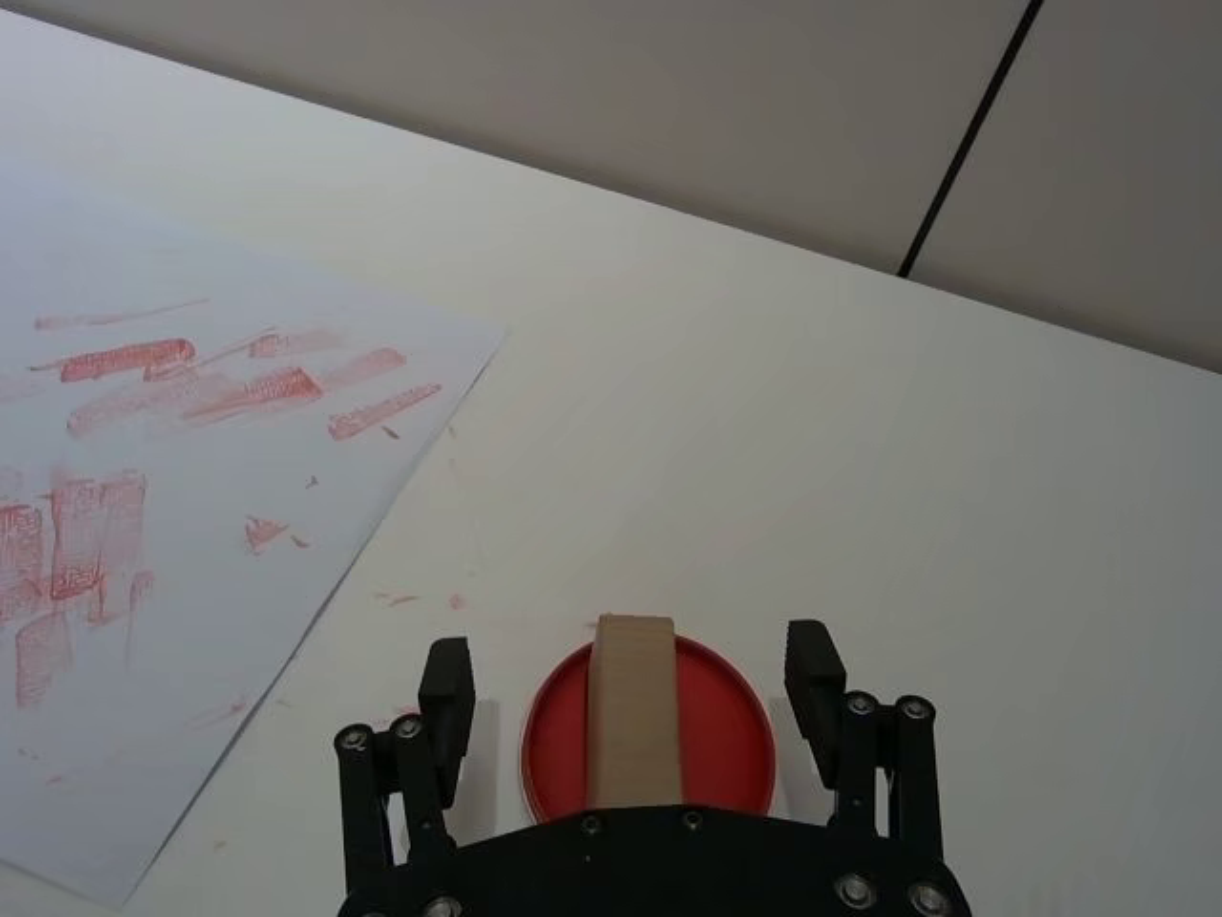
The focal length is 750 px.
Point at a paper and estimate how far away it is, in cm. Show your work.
Location: (222, 409)
Endpoints: (34, 872), (249, 253)
Size in pixels = sqrt((249 - 34)**2 + (872 - 253)**2) = 655 px
Actual size ~ 21.6 cm
Depth = focal length * actual size / size in pixels = 750 * 21.6 / 655 = 24.7 cm
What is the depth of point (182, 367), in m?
0.264
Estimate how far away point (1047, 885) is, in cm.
19.0
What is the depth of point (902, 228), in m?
0.318
